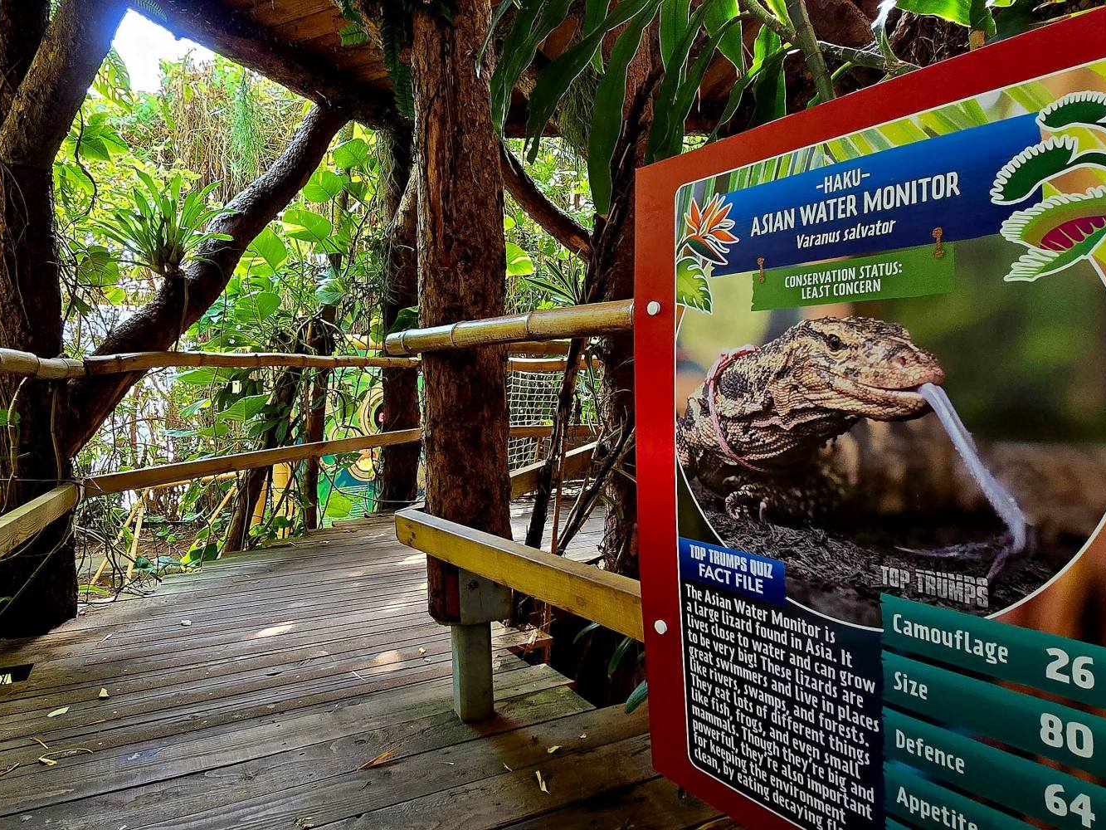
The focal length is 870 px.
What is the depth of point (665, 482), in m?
1.257
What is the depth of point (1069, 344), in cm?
96.1
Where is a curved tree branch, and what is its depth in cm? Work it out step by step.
Position in the image: (198, 275)
Opposite edges: (61, 451), (338, 110)
Size in pixels = sqrt((338 - 61)^2 + (451 - 110)^2) = 439 px
Real size ≈ 190.9 cm
Depth = focal length * real size / size in pixels = 870 * 190.9 / 439 = 378.3 cm
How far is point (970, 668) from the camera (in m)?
1.019
